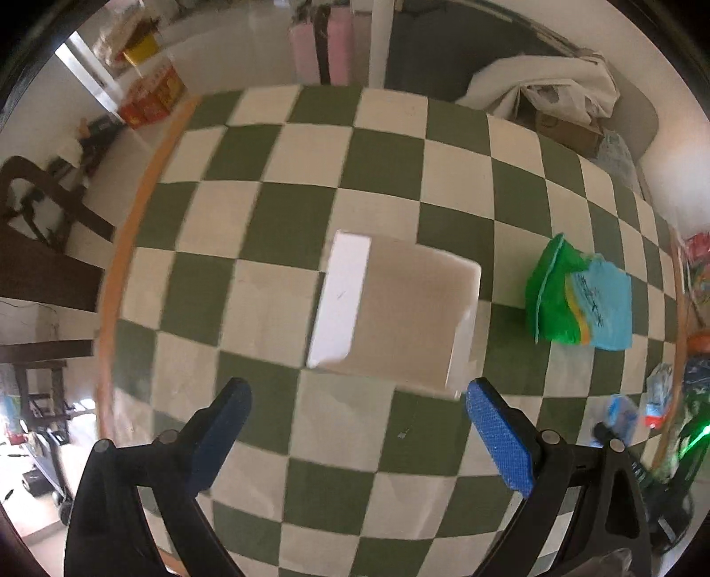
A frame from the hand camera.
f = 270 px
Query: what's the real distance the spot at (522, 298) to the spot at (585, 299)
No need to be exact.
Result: They're about 61mm apart.
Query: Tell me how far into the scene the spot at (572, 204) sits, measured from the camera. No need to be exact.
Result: Approximately 224mm.
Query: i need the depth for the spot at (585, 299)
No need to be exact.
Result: About 167mm.
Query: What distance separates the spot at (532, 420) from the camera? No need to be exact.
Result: Approximately 194mm.
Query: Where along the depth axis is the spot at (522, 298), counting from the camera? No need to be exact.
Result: I'd estimate 209mm.
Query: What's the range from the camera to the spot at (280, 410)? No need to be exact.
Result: 195mm, roughly.
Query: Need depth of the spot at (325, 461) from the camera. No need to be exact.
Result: It's about 190mm away.
